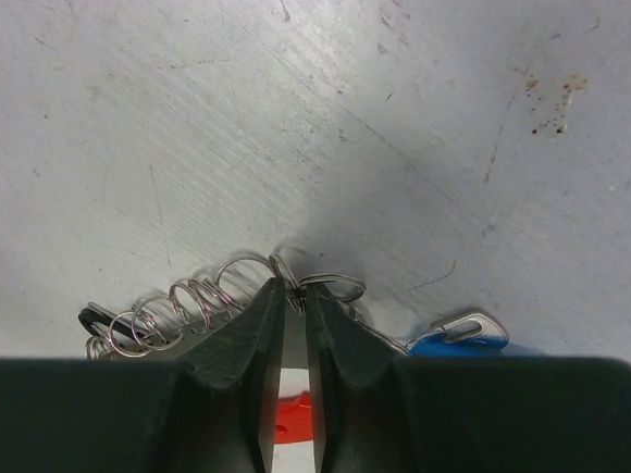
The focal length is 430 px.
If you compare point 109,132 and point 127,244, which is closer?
point 109,132

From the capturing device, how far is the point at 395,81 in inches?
4.20

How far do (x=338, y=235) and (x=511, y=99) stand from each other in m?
0.064

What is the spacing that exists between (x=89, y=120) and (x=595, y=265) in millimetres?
163

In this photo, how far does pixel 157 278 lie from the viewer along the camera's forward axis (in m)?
0.181

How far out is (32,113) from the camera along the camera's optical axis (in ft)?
0.474

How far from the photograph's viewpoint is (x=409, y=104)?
0.359 ft

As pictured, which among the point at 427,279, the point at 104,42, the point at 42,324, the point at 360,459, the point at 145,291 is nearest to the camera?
the point at 360,459

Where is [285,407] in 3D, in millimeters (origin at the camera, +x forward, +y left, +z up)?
(203, 14, -81)

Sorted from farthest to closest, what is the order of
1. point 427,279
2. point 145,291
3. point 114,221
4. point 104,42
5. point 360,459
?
point 145,291
point 114,221
point 427,279
point 104,42
point 360,459

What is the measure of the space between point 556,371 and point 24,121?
175mm

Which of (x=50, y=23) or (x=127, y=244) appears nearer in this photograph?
(x=50, y=23)

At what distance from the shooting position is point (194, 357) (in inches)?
3.08

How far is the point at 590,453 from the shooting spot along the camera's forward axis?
0.097 feet

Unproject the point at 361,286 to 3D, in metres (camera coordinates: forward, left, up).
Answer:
(0.151, -0.016, -0.017)

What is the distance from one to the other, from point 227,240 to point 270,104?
2.22 inches

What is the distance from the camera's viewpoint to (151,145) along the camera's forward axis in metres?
0.139

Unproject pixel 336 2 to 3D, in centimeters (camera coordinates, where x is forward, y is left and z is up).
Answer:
(10.0, -0.5, 5.5)

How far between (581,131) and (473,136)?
2.4cm

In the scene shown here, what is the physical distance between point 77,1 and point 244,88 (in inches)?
2.06

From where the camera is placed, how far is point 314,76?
111 mm

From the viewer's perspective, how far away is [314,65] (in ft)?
0.359

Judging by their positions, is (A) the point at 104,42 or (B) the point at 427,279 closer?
(A) the point at 104,42
